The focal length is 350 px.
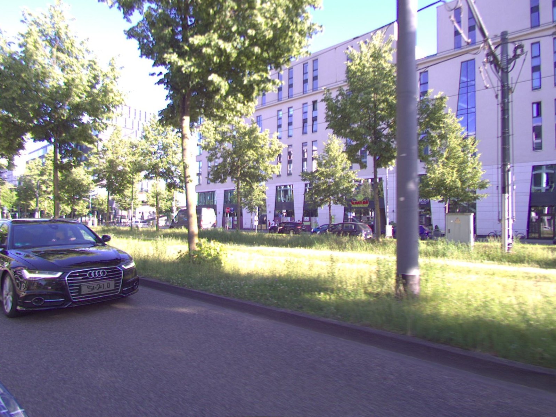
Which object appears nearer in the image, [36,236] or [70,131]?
[36,236]

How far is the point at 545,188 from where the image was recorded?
3326 centimetres

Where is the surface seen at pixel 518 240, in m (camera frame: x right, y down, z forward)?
(9.44, 1.23, 13.97)

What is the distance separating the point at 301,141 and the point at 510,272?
43.6 metres

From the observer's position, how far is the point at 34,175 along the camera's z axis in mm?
48603

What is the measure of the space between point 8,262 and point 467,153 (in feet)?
90.7

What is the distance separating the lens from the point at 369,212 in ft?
156

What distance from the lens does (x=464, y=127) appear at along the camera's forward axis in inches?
1016

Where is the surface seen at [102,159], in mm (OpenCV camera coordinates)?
(-19006, -5181, 36802)

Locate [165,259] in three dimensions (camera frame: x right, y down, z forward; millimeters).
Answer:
(-2854, 1256, 8715)

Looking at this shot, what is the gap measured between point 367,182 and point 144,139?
29.3 metres

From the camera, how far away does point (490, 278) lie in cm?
795

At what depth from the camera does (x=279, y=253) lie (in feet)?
43.9

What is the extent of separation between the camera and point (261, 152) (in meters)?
23.7

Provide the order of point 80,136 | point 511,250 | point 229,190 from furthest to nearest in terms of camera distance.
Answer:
point 229,190 > point 80,136 > point 511,250

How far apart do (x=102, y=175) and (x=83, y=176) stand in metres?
7.29

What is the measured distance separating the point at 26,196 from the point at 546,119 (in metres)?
68.5

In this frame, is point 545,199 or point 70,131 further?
point 545,199

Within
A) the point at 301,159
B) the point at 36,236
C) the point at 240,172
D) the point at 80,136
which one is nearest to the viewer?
the point at 36,236

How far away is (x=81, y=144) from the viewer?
1511cm

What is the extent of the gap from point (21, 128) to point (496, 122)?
130ft

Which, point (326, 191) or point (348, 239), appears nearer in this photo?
point (348, 239)

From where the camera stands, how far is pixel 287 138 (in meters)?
52.9
